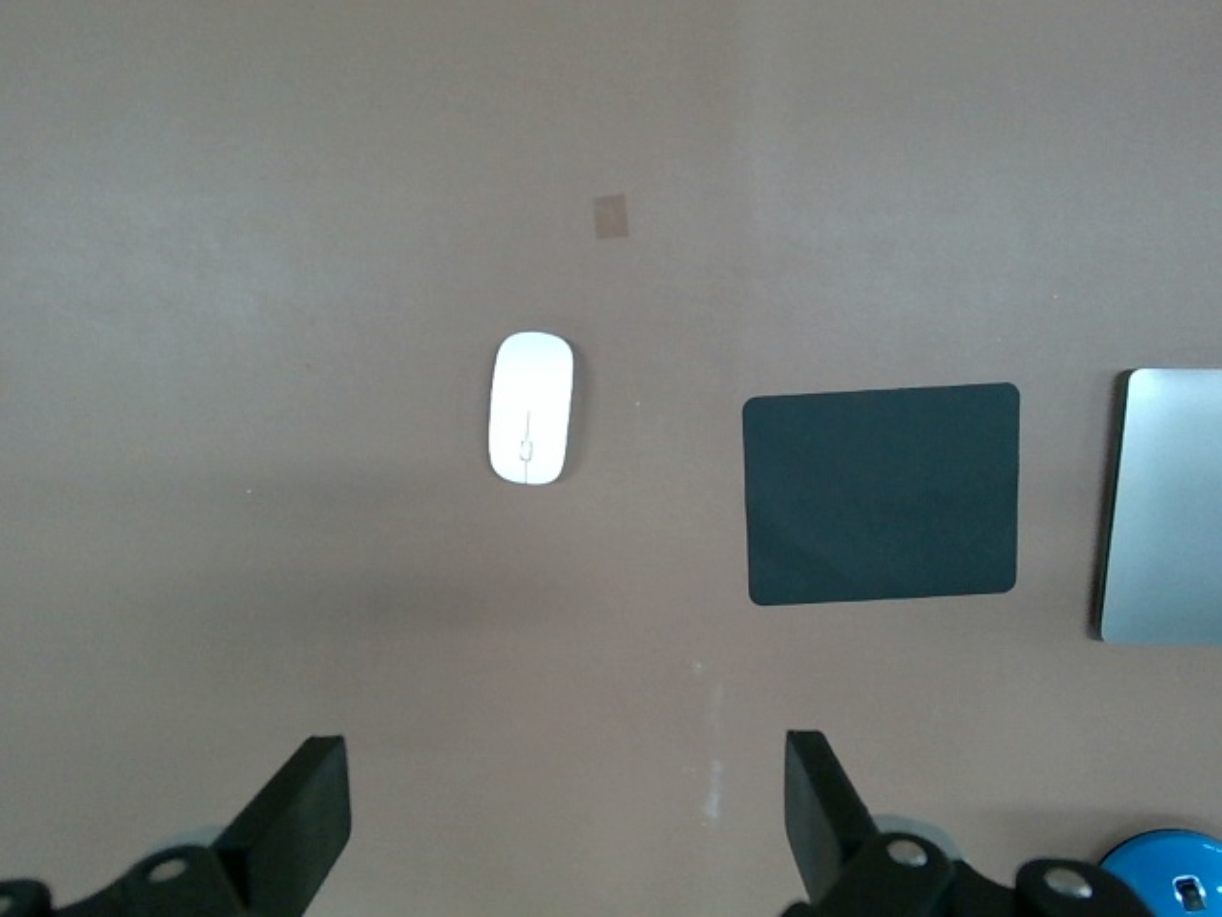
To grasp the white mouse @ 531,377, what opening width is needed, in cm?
Probably around 5.7 cm.
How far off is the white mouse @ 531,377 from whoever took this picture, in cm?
That's 53.7 cm.
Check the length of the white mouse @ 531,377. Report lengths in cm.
10.9 cm, roughly.
